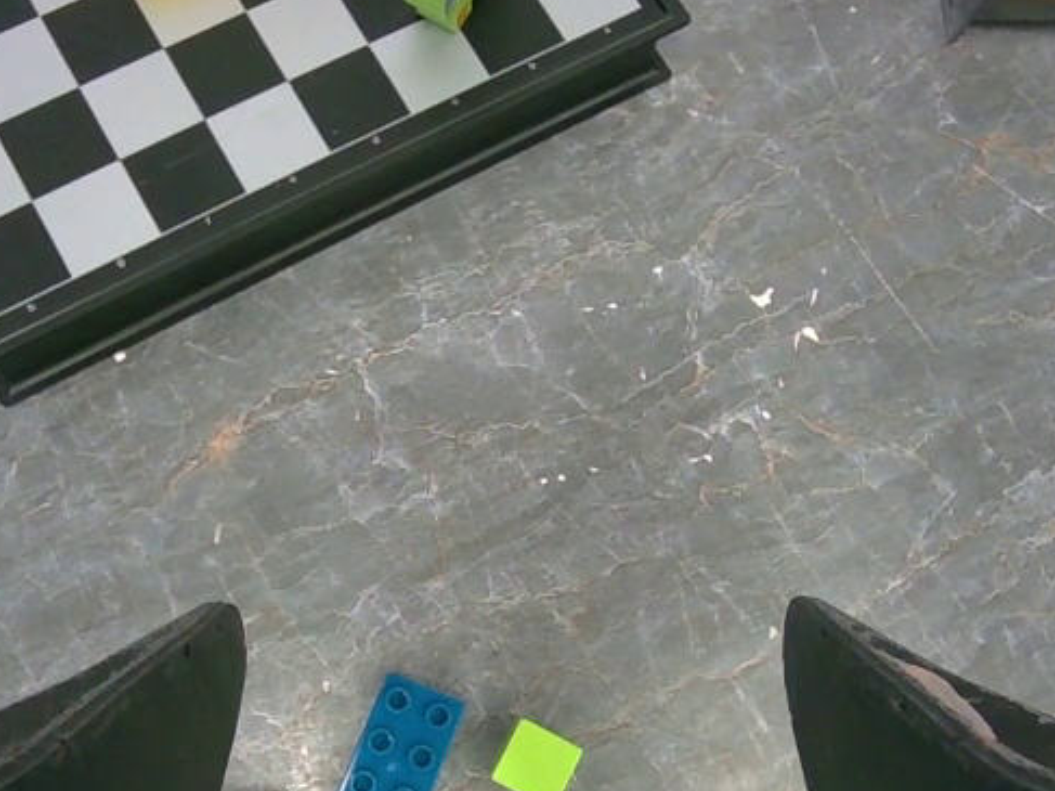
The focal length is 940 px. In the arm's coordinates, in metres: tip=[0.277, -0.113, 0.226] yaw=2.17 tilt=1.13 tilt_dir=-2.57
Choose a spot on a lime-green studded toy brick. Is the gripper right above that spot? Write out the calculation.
Lime-green studded toy brick: pixel (536, 768)
Going straight down, the gripper lands at: (483, 694)
Gap right in the image ≈ 0.019 m
Gap up in the image ≈ -0.026 m
Image right, in the arm's axes = (cos(yaw), sin(yaw)) = (cos(2.17), sin(2.17)) = (-0.564, 0.826)
Image up, in the arm's axes = (-sin(yaw), cos(yaw)) = (-0.826, -0.564)
Move = gap right × image right + gap up × image up = 0.019 × (-0.564, 0.826) + (-0.026) × (-0.826, -0.564) = (0.011, 0.030) m
New position = tip + move = (0.277, -0.113) + (0.011, 0.030) = (0.288, -0.083) m
Length of the move = √(0.011² + 0.030²) = 0.032 m
Lined up (within 0.02 m)? 0.032 ≥ 0.02, so no
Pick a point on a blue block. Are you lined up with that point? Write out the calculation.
Blue block: pixel (414, 718)
Going straight down, the gripper lands at: (483, 694)
Gap right in the image ≈ -0.025 m
Gap up in the image ≈ -0.008 m
Image right, in the arm's axes = (cos(yaw), sin(yaw)) = (cos(2.17), sin(2.17)) = (-0.564, 0.826)
Image up, in the arm's axes = (-sin(yaw), cos(yaw)) = (-0.826, -0.564)
Move = gap right × image right + gap up × image up = -0.025 × (-0.564, 0.826) + (-0.008) × (-0.826, -0.564) = (0.021, -0.016) m
New position = tip + move = (0.277, -0.113) + (0.021, -0.016) = (0.298, -0.129) m
Length of the move = √(0.021² + (-0.016)²) = 0.026 m
Lined up (within 0.02 m)? 0.026 ≥ 0.02, so no
